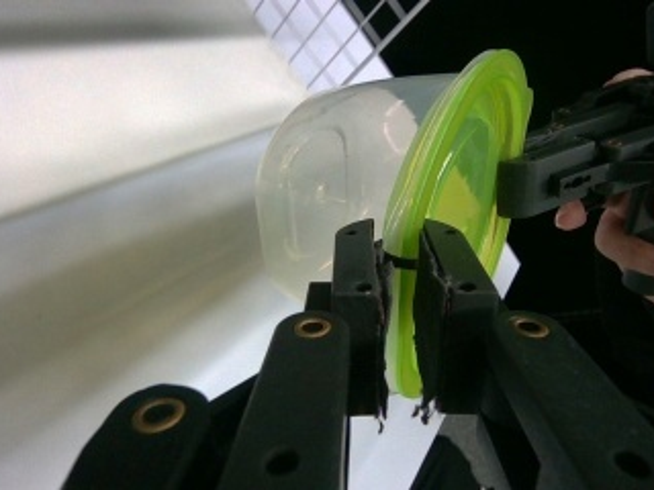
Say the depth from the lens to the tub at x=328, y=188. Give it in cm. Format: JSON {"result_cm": 16.4}
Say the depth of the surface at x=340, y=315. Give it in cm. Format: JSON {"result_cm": 7.8}
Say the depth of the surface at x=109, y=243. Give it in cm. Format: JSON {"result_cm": 23.0}
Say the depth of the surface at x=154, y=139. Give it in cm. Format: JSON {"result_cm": 25.7}
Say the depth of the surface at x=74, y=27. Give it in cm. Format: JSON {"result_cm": 25.4}
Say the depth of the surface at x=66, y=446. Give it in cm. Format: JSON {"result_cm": 18.4}
